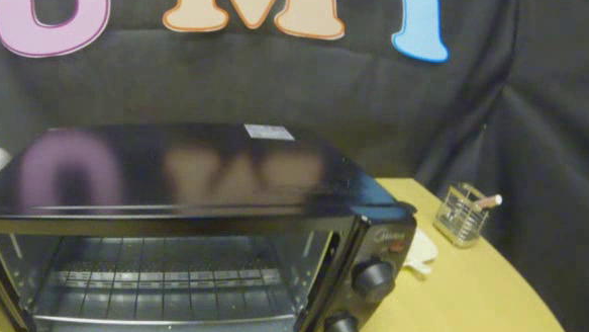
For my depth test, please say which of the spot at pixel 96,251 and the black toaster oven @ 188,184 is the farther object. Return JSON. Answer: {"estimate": "spot at pixel 96,251"}
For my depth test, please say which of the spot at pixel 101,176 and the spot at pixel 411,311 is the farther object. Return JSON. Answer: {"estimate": "spot at pixel 411,311"}
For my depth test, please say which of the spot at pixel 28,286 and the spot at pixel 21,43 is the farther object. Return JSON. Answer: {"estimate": "spot at pixel 21,43"}
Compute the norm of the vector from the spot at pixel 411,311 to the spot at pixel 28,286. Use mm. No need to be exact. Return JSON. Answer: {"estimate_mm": 429}
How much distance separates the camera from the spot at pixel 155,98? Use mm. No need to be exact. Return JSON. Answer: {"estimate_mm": 577}
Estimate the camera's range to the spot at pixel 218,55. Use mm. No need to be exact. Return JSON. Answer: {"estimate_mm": 579}
